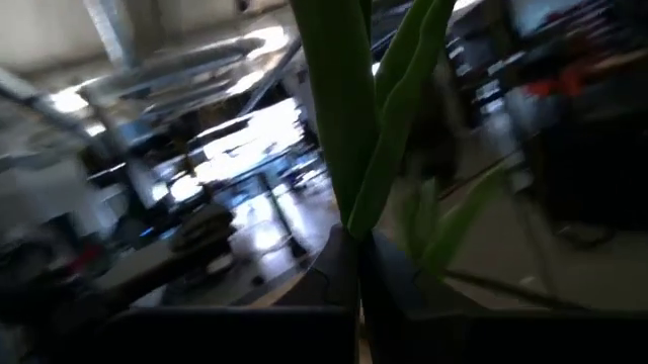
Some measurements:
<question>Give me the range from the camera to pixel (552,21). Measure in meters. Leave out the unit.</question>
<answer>2.547</answer>
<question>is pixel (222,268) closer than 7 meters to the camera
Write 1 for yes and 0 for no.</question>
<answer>1</answer>
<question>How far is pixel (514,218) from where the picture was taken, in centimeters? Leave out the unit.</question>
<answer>241.1</answer>
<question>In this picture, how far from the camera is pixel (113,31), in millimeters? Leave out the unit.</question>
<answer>3149</answer>
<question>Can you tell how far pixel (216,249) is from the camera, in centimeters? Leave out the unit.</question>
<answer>94.2</answer>
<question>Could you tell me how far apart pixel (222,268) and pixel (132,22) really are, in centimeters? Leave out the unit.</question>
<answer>293.5</answer>
